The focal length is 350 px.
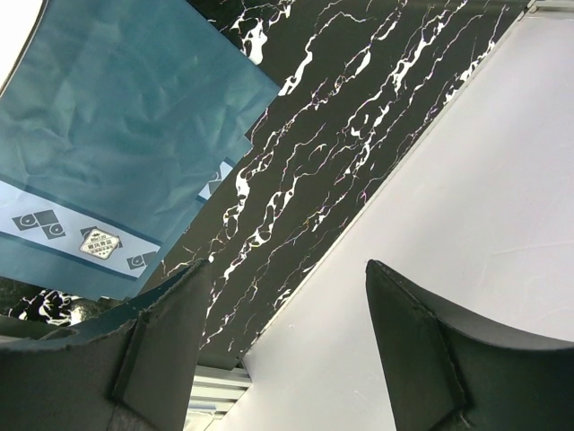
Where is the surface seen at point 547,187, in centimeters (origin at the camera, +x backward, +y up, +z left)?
(-40.9, 3.8, -30.3)

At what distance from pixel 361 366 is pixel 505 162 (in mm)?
328

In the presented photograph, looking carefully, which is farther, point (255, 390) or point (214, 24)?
point (255, 390)

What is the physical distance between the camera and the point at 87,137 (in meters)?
0.294

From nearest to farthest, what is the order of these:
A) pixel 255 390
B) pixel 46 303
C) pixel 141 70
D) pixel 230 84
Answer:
pixel 141 70
pixel 230 84
pixel 46 303
pixel 255 390

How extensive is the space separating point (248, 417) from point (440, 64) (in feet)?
1.954

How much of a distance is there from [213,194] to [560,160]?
15.98 inches

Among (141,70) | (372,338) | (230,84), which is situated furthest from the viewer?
(372,338)

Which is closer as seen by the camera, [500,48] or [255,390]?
[500,48]

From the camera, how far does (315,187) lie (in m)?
0.439

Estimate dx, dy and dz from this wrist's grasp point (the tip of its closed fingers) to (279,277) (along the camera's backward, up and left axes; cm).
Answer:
(-34.1, -6.1, 1.4)

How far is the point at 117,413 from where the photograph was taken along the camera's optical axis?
7.0 cm

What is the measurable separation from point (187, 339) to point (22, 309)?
330 millimetres

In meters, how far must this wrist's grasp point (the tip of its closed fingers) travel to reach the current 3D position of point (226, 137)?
0.233

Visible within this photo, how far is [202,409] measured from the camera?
56.1 cm

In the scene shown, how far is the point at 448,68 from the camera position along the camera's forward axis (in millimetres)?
444

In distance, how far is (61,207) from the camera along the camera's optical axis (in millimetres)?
312

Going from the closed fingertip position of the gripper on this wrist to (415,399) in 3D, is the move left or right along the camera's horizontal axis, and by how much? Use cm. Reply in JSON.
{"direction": "right", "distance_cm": 3.4}

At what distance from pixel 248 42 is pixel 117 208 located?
0.651ft

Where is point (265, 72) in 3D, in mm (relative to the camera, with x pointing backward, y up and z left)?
(-339, 142, 24)

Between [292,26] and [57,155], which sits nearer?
[57,155]

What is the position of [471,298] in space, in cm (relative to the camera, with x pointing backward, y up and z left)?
(-41.8, -9.5, -21.7)

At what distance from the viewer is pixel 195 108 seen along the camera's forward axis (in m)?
0.322

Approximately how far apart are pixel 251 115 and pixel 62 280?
0.250 m

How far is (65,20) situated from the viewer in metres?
0.251

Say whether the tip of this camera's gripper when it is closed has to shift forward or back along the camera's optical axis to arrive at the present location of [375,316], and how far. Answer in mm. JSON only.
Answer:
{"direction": "back", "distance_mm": 18}

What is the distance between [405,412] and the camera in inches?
3.88
